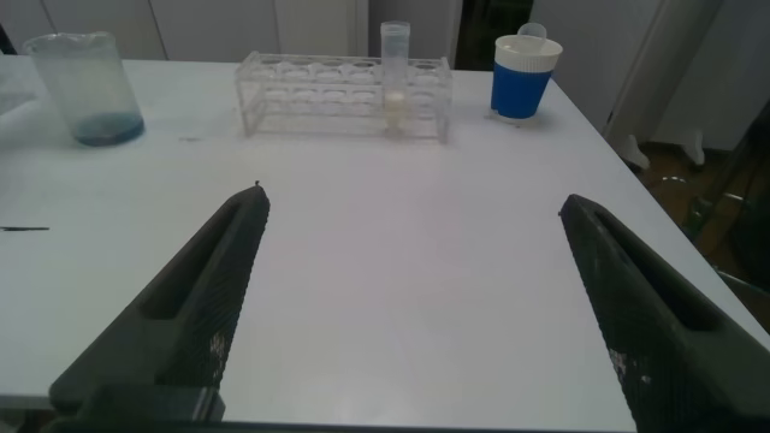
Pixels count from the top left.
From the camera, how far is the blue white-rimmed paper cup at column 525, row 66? 451 mm
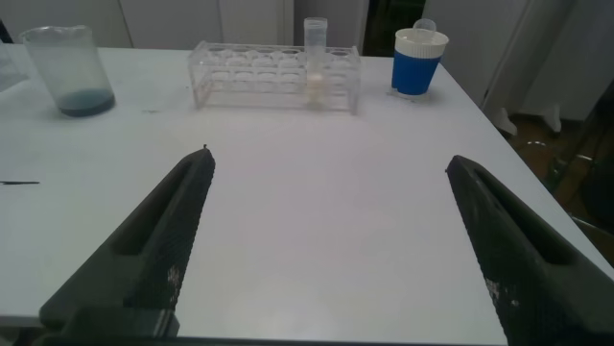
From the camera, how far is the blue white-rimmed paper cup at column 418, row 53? 451 mm
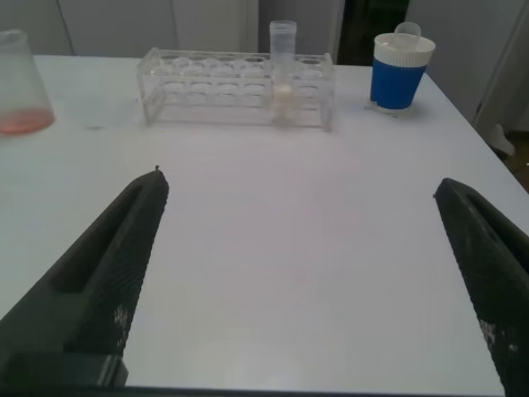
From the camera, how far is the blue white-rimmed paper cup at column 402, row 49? 461 mm
